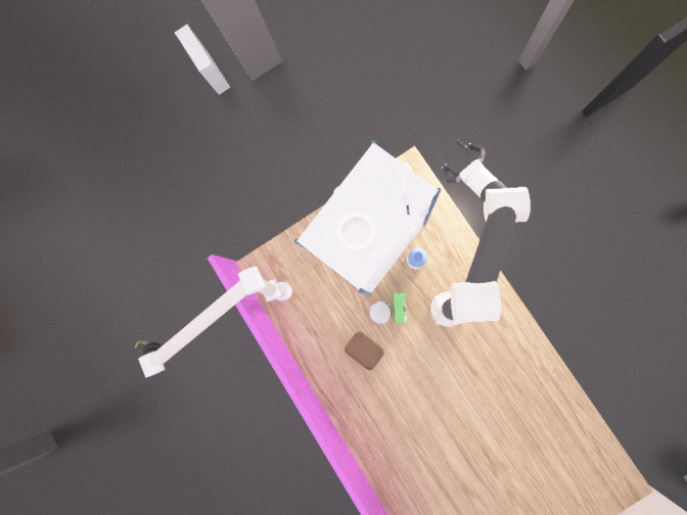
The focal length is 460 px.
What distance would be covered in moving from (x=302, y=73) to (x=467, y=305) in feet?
7.048

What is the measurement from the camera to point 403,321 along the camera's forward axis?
5.063 feet

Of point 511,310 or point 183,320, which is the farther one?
point 183,320

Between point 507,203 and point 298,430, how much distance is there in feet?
6.134

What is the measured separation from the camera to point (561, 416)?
160.8cm

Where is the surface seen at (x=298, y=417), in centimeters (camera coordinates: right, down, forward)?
(-25.4, 89.5, 255.9)

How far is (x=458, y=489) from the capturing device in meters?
1.622

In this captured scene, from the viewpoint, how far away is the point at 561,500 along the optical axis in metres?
1.581

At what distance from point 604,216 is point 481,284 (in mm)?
1805

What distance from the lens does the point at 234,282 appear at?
1621 millimetres

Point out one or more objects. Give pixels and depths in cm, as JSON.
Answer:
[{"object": "can", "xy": [379, 313], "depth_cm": 167.7}, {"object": "tray", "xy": [364, 350], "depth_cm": 170.2}, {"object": "bottle", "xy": [417, 259], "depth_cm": 155.1}]

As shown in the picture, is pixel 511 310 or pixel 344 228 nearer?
pixel 344 228

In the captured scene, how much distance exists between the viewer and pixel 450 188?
2.591m

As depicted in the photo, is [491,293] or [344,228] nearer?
[491,293]

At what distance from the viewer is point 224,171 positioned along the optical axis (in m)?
2.745

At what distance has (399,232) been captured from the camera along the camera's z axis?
1194mm

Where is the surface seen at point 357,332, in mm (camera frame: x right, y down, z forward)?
(52, 279, 1692)

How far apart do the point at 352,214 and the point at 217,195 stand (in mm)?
1748
